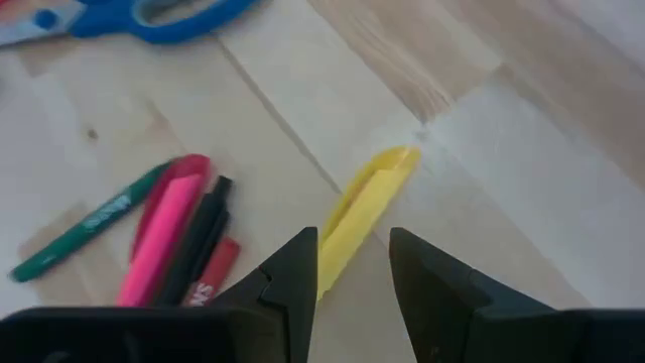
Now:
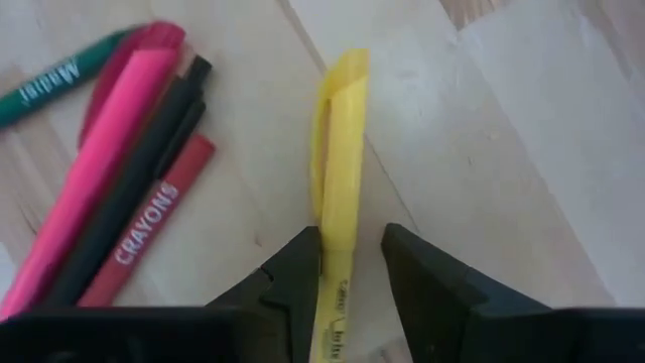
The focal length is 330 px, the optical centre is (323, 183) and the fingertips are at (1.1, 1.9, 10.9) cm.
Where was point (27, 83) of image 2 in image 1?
[90, 215]
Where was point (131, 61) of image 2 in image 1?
[170, 186]
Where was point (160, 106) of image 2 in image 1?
[194, 219]
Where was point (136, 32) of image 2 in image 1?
[173, 165]
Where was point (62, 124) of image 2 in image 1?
[116, 244]
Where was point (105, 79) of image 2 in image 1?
[150, 202]
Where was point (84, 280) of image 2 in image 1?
out of view
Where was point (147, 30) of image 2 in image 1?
[181, 162]
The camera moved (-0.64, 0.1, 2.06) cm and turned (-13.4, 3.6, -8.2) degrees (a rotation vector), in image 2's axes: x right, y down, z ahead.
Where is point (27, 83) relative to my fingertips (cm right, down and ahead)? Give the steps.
In image 1: (90, 215)
Lens distortion: small
With the camera's turn undone = (90, 215) rotated by (13.4, -3.6, 8.2) degrees = (56, 100)
Shift in x = 56 - 27 = 29 px
Pixels from centre = 56 - 323 = -267 px
Depth = (focal length * move right - pixels from centre * move ahead) / shift = (330 * (-0.64) - (-267) * 2.06) / 29 = (-211.2 - (-550.02)) / 29 = 338.82 / 29 = 11.7 cm
Right of the camera = (x - centre x) * depth / focal length = (27 - 323) * 11.7 / 330 = -10.5 cm
Down from the camera = (y - centre y) * depth / focal length = (83 - 183) * 11.7 / 330 = -3.5 cm
From the fingertips = (right, down, depth) - fingertips = (-10.5, -3.5, 11.7) - (1.1, 1.9, 10.9) = (-11.6, -5.4, 0.8) cm
Between the fingers? no
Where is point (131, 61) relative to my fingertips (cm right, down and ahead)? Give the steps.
In image 1: (170, 186)
Lens distortion: small, but the parallax is too slight for a reliable depth
Depth ≈ 10.6 cm
Right of the camera = (x - centre x) * depth / focal length = (131 - 323) * 10.6 / 330 = -6.2 cm
Down from the camera = (y - centre y) * depth / focal length = (61 - 183) * 10.6 / 330 = -3.9 cm
From the fingertips = (right, down, depth) - fingertips = (-6.2, -3.9, 10.6) - (1.1, 1.9, 10.9) = (-7.3, -5.8, -0.3) cm
Between the fingers? no
